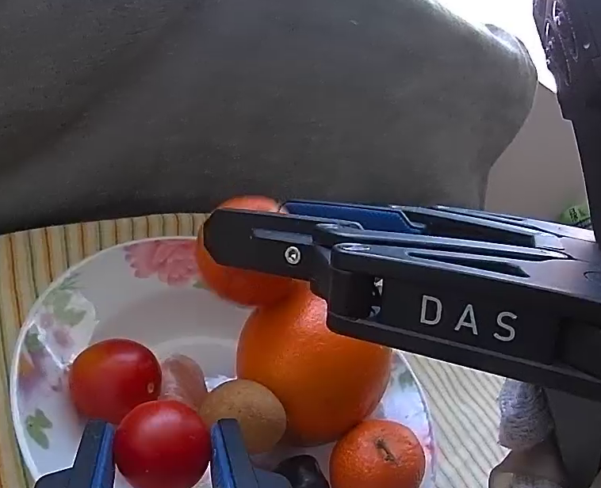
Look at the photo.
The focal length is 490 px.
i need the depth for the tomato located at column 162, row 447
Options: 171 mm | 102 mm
102 mm
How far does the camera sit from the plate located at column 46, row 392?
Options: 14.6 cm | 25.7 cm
14.6 cm
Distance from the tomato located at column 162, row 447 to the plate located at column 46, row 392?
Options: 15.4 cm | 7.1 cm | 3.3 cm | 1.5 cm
7.1 cm
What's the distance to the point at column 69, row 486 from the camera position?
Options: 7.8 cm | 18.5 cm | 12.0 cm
7.8 cm
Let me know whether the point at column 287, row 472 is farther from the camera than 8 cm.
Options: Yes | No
Yes
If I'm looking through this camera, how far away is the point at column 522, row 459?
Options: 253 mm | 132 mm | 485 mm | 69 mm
132 mm
